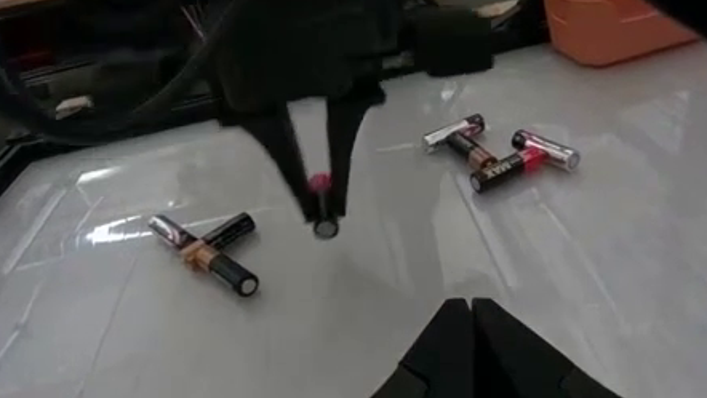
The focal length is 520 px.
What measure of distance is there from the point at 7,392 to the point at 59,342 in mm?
33

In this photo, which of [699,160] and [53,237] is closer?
[699,160]

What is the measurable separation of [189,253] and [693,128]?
0.341 m

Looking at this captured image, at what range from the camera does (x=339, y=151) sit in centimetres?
27.1

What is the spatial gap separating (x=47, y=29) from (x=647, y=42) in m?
3.269

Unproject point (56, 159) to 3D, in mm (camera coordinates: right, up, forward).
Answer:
(-282, 37, 537)

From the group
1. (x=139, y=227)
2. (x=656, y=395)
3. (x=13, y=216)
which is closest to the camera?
(x=656, y=395)

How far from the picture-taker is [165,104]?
0.247 m

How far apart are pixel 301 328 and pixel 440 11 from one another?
0.170 meters

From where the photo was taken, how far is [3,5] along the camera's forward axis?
2.507m

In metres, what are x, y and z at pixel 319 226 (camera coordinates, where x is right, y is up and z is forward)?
(-0.018, -0.016, 0.294)

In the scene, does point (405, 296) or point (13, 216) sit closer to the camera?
point (405, 296)

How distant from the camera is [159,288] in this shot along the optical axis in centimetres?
32.6

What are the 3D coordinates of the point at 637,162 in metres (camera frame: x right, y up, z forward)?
(0.183, 0.024, 0.316)

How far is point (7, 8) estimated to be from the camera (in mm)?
2508

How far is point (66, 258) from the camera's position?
380 millimetres

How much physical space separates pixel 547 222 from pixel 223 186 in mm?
248

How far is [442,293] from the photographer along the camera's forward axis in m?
0.264

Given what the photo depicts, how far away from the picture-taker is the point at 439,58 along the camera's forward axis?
0.784ft

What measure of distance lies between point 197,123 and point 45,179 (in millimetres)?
139

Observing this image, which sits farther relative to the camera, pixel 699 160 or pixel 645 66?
pixel 645 66

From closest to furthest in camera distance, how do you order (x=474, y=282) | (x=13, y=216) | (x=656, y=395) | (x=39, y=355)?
(x=656, y=395), (x=474, y=282), (x=39, y=355), (x=13, y=216)

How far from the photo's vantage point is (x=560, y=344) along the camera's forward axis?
0.717 ft
